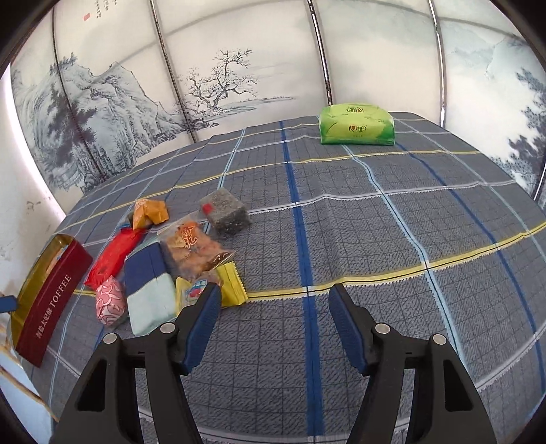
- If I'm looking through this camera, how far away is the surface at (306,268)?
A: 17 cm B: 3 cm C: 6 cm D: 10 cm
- A
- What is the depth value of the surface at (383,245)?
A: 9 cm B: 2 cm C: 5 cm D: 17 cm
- D
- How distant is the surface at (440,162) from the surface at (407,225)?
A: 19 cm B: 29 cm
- A
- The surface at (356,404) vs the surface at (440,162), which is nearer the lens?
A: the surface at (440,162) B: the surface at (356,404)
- B
